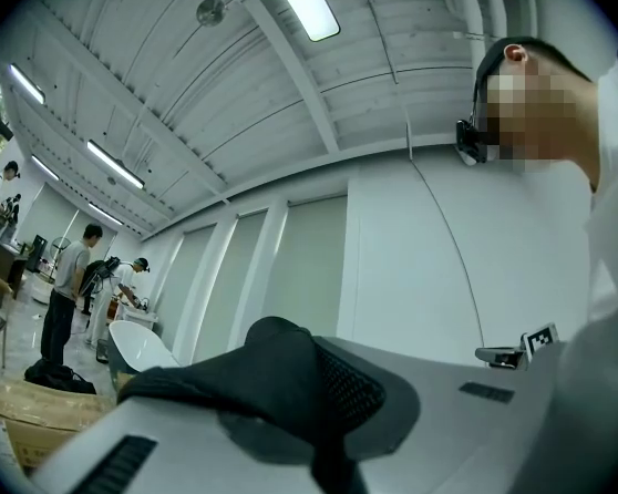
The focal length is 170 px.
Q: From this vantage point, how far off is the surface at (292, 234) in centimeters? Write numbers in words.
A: One hundred seventy-three centimetres
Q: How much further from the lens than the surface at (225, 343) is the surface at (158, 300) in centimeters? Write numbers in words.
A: One hundred five centimetres
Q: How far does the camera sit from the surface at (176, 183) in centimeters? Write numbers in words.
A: Two hundred thirty-one centimetres
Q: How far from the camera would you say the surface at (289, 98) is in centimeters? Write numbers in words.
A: One hundred eighteen centimetres
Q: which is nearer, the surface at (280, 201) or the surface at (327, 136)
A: The surface at (327, 136)
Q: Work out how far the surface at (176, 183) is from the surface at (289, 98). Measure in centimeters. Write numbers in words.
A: Two hundred thirty-seven centimetres
